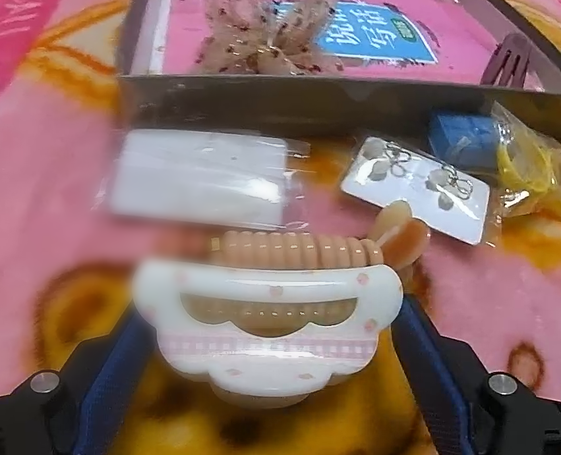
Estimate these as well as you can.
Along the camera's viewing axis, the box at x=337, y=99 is 7.0 inches out.
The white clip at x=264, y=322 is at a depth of 4.2 inches.
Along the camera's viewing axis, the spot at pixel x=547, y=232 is 6.9 inches out.
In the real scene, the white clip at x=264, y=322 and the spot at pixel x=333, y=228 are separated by 2.7 inches, point to point.
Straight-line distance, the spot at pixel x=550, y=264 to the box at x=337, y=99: 5.1 inches.
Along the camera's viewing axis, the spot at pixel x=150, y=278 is 4.1 inches out.
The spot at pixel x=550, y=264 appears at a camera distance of 6.4 inches.
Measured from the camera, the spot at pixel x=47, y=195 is 6.4 inches away.
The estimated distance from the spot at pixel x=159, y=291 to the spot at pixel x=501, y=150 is 6.2 inches.
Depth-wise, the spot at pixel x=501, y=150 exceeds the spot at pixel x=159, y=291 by 2.5 inches.
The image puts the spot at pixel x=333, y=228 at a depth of 6.6 inches.
